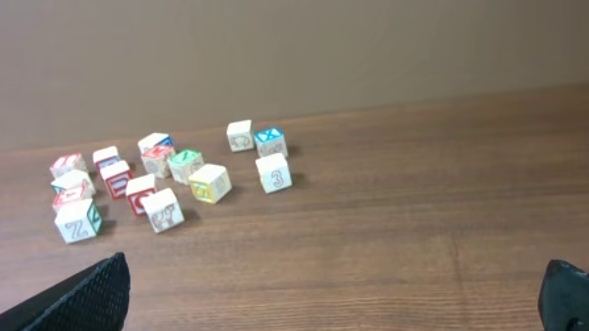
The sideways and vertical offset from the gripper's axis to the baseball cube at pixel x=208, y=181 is 13.7 centimeters left and 17.7 centimeters down.
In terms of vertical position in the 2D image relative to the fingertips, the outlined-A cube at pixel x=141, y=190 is further up.
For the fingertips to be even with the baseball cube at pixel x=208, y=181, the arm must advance 31.9 centimeters.
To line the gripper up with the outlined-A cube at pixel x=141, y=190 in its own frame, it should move 20.9 centimeters left and 18.5 centimeters down.
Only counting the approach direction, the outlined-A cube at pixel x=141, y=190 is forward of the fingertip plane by 31.3 centimeters.
